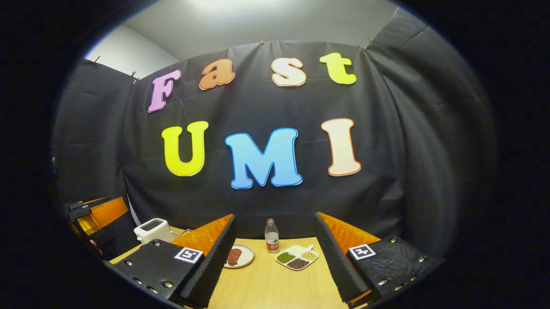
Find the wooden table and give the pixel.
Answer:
[270, 287]

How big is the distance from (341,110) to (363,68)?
0.436m

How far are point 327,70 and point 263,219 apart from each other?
99.4cm

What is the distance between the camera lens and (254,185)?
0.695m

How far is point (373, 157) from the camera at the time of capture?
0.644m

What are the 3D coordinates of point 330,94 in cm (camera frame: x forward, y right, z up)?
(68.9, 28.9, 35.2)

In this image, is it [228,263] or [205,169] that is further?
[205,169]

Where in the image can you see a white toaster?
(152, 229)

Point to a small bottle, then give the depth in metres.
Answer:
(271,236), 0.552 metres

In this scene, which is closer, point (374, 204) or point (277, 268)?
point (277, 268)

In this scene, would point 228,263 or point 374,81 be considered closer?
point 228,263

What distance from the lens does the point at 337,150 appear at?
2.190ft

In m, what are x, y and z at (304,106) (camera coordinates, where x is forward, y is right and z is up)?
(0.692, 0.148, 0.269)

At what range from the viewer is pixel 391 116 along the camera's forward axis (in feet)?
2.056

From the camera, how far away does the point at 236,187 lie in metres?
0.696

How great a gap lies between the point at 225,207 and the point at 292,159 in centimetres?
43.8

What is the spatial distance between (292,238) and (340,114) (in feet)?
2.541

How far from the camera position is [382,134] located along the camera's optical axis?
0.643m

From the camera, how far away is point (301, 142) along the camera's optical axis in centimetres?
68.8

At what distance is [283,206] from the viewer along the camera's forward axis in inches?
26.98
